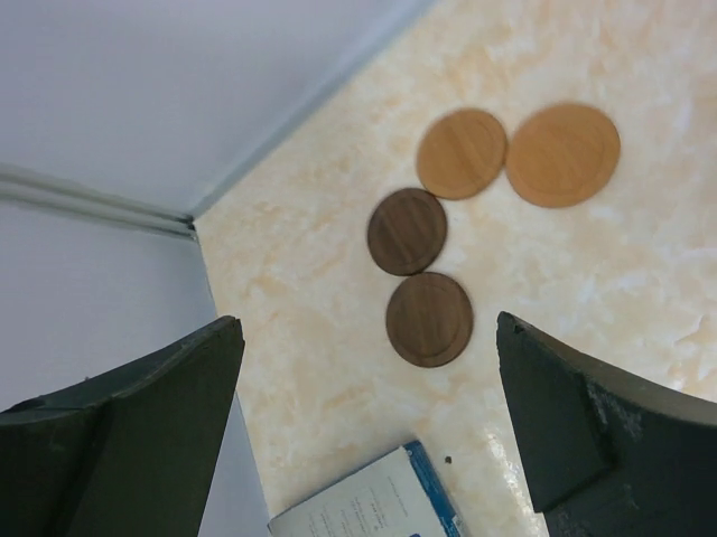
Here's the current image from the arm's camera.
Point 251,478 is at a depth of 568 millimeters.
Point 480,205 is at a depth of 406 millimeters.
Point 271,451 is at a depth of 505 millimeters.
